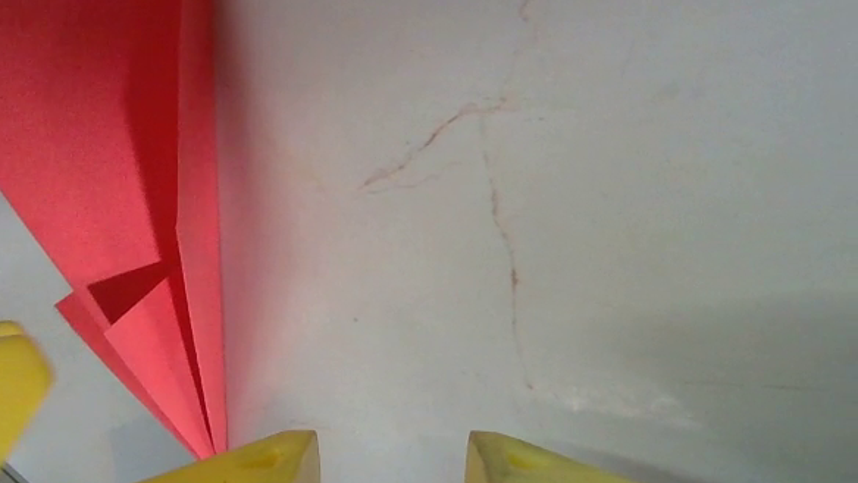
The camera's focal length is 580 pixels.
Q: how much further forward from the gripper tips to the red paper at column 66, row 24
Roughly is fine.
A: 10 cm.
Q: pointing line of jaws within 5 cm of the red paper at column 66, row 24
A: No.
